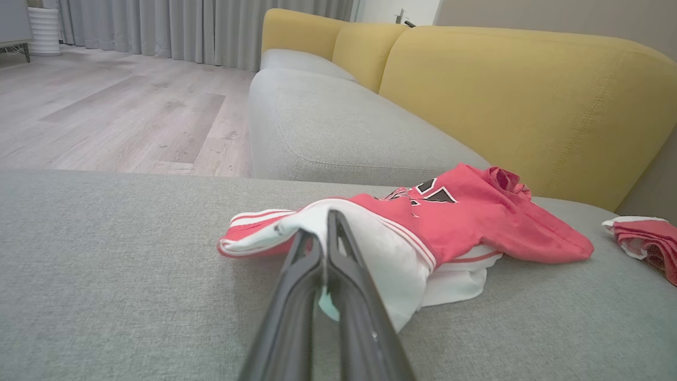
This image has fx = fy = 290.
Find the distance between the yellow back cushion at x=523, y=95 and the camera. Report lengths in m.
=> 0.74
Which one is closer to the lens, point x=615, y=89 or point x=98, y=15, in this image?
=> point x=615, y=89
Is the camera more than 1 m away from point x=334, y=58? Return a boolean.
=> true
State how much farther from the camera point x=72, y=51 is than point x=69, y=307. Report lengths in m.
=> 2.34
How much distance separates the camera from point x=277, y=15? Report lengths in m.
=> 2.47
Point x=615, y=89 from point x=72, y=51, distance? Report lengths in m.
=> 3.76
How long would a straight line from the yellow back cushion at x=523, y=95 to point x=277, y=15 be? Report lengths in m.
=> 2.37
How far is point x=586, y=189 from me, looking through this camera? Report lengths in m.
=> 0.69
